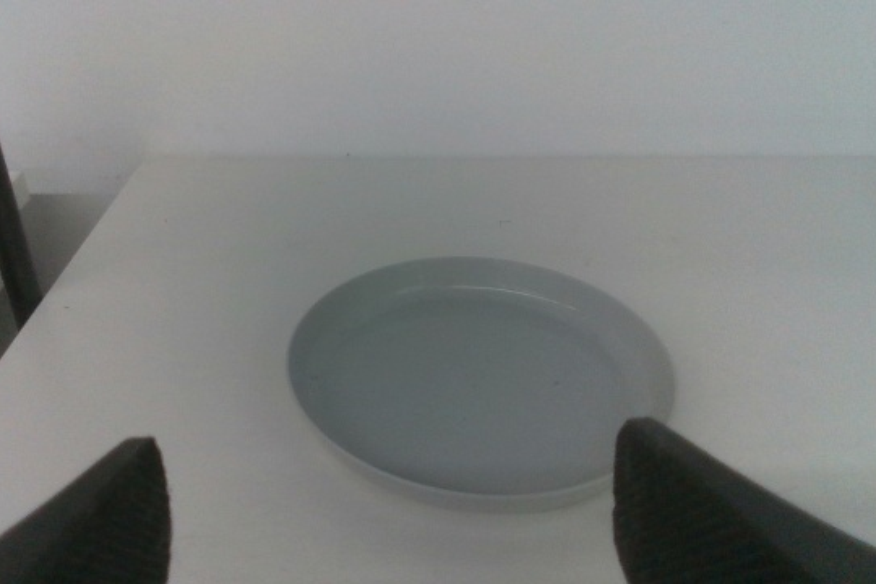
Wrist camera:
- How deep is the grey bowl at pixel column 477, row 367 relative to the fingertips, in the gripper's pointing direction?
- 9.7 inches.
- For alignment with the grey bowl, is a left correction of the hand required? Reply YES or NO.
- NO.
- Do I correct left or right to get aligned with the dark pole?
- Left.
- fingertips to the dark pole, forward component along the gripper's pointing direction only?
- 11.7 inches.
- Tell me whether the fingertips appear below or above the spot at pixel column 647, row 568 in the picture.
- Above.
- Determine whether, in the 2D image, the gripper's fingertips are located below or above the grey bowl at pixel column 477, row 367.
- Below.
